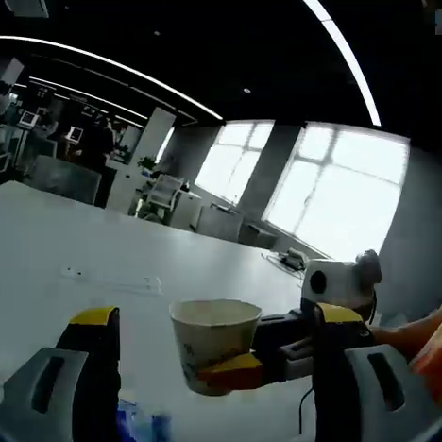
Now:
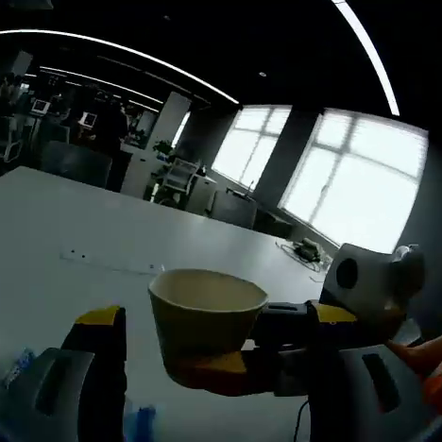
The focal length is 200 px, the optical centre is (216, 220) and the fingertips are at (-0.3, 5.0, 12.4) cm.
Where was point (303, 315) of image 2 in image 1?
[294, 322]
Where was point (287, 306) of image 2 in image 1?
[277, 317]
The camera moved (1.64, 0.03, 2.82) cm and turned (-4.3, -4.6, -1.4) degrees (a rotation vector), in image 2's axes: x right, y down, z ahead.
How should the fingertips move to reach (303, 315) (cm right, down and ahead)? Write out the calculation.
Match in image 1: (294, 322)
Lens distortion: too large to triangulate
Estimated depth ≈ 14.4 cm
Right of the camera ≈ 7.4 cm
Down from the camera ≈ 8.1 cm
Offset = (right, down, depth) - fingertips = (7.4, 8.1, 14.4) - (-0.3, 5.0, 12.4) = (7.7, 3.1, 2.0) cm
Between the fingers? no
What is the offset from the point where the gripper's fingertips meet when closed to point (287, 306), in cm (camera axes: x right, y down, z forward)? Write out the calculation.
Match in image 1: (277, 317)
Lens distortion: too large to triangulate
Estimated depth ≈ 16.4 cm
Right of the camera ≈ 6.6 cm
Down from the camera ≈ 7.9 cm
Offset = (right, down, depth) - fingertips = (6.6, 7.9, 16.4) - (-0.3, 5.0, 12.4) = (6.9, 2.9, 4.0) cm
Between the fingers? no
